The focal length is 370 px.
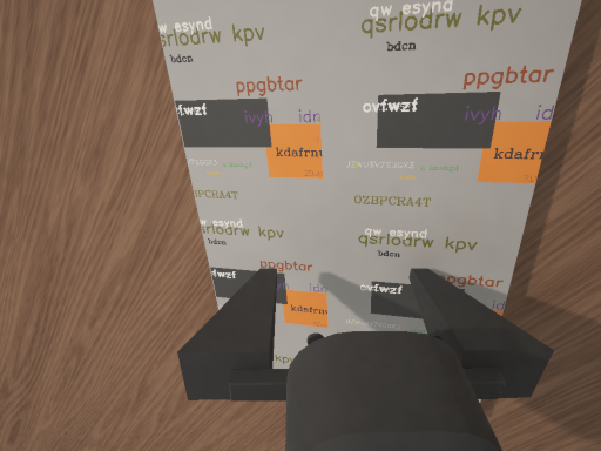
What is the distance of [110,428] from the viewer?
34.1cm

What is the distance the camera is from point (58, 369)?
31.3 centimetres

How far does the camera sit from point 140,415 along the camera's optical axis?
31.8 centimetres

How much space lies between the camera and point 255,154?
16.6 cm

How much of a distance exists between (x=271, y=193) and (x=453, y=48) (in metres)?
0.093

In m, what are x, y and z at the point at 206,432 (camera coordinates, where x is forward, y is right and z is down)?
(0.307, -0.079, 0.173)

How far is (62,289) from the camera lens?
26.1cm

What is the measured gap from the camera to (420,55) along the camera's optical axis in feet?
0.436

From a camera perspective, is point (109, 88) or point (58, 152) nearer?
point (109, 88)

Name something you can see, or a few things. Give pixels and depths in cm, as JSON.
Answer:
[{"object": "book", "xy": [363, 147], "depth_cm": 15.3}]

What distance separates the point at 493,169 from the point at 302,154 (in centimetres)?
7.8

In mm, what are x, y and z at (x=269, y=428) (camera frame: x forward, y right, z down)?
(282, -24, 156)

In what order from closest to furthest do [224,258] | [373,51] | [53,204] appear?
[373,51] → [224,258] → [53,204]

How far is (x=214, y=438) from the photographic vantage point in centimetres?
30.8

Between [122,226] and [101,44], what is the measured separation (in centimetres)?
9.9

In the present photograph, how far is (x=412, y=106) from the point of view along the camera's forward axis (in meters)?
0.141

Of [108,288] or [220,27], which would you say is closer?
[220,27]

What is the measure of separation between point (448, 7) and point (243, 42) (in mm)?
76
